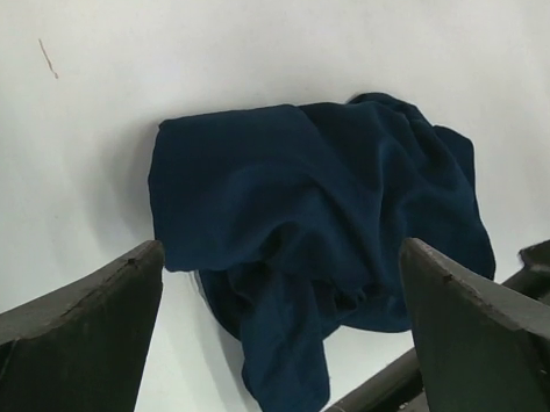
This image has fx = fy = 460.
Where along the depth axis is point (464, 324), counting from the camera? 9.6 cm
Find the distance between point (12, 60) and the camera. 27.3 cm
Tell me the distance from the viewpoint to point (216, 1). 32.9 cm
Quick one: depth of point (327, 199)? 30.3 cm
Quick one: point (492, 301) or point (161, 382), which is farther out from the camera? point (161, 382)
In the actual world, point (161, 382) is how far from point (492, 301)? 27.0 cm
How far does point (145, 122) lie from the point of view of this shot? 30.7 cm
